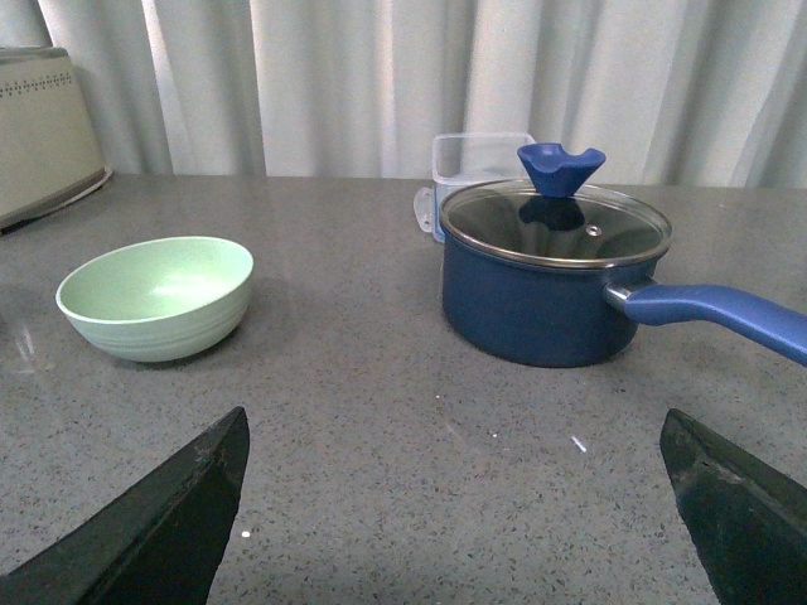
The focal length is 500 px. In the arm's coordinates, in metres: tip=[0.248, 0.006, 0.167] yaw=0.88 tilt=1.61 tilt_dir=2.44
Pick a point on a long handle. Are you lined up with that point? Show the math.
Long handle: at (719, 315)
Going straight down, the gripper lands: below the image
Offset right in the image ~ 0.159 m
Offset up in the image ~ 0.155 m
Image right, in the arm's axes = (cos(yaw), sin(yaw)) = (cos(0.88), sin(0.88)) = (0.637, 0.771)
Image up, in the arm's axes = (-sin(yaw), cos(yaw)) = (-0.771, 0.637)
Move = offset right * image right + offset up * image up = 0.159 * (0.637, 0.771) + 0.155 * (-0.771, 0.637) = (-0.018, 0.221) m
New position = tip + move = (0.248, 0.006) + (-0.018, 0.221) = (0.230, 0.227) m
Length of the move = sqrt((-0.018)**2 + 0.221**2) = 0.222 m
Lined up (within 0.02 m)? 0.222 >= 0.02, so no
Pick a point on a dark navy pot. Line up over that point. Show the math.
Dark navy pot: at (552, 280)
Going straight down, the gripper lands: below the image
Offset right in the image ~ 0.088 m
Offset up in the image ~ 0.219 m
Image right, in the arm's axes = (cos(yaw), sin(yaw)) = (cos(0.88), sin(0.88)) = (0.637, 0.771)
Image up, in the arm's axes = (-sin(yaw), cos(yaw)) = (-0.771, 0.637)
Move = offset right * image right + offset up * image up = 0.088 * (0.637, 0.771) + 0.219 * (-0.771, 0.637) = (-0.113, 0.207) m
New position = tip + move = (0.248, 0.006) + (-0.113, 0.207) = (0.135, 0.213) m
Length of the move = sqrt((-0.113)**2 + 0.207**2) = 0.236 m
Lined up before moving (within 0.02 m)? 0.236 >= 0.02, so no
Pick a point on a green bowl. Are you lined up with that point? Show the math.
Green bowl: at (156, 298)
Going straight down, the gripper lands: below the image
Offset right in the image ~ -0.222 m
Offset up in the image ~ 0.304 m
Image right, in the arm's axes = (cos(yaw), sin(yaw)) = (cos(0.88), sin(0.88)) = (0.637, 0.771)
Image up, in the arm's axes = (-sin(yaw), cos(yaw)) = (-0.771, 0.637)
Move = offset right * image right + offset up * image up = -0.222 * (0.637, 0.771) + 0.304 * (-0.771, 0.637) = (-0.376, 0.022) m
New position = tip + move = (0.248, 0.006) + (-0.376, 0.022) = (-0.128, 0.028) m
Length of the move = sqrt((-0.376)**2 + 0.022**2) = 0.377 m
Lined up (within 0.02 m)? 0.377 >= 0.02, so no
